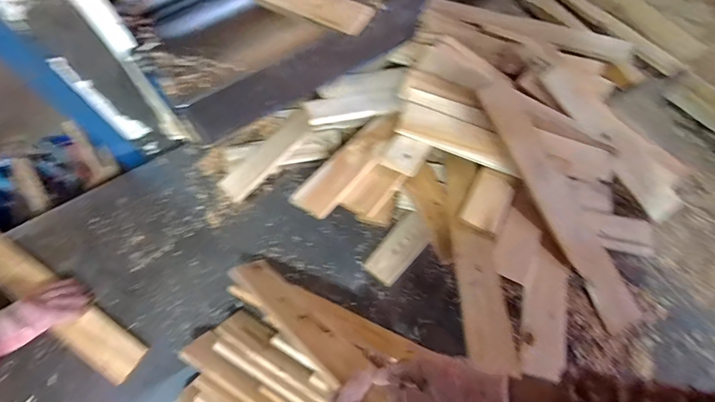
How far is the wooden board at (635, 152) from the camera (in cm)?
78.0
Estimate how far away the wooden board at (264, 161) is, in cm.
88.3
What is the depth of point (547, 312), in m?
0.617
